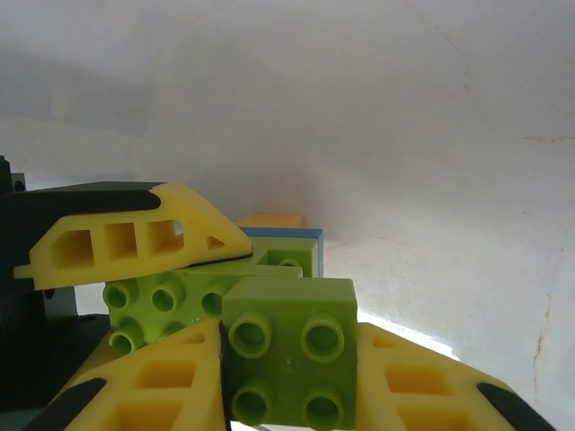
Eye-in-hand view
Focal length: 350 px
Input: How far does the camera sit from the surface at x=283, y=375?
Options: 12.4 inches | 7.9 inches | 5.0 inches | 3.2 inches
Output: 3.2 inches
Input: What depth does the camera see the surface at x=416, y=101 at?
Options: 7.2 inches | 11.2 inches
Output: 7.2 inches
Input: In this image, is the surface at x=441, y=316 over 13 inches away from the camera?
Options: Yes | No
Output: No
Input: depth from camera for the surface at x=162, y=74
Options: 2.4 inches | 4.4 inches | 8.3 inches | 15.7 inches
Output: 8.3 inches
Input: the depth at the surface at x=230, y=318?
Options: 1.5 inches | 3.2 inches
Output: 3.2 inches
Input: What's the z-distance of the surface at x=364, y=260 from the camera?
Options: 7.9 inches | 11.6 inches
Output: 7.9 inches
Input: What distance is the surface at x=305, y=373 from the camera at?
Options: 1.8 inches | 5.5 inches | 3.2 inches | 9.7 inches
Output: 3.2 inches
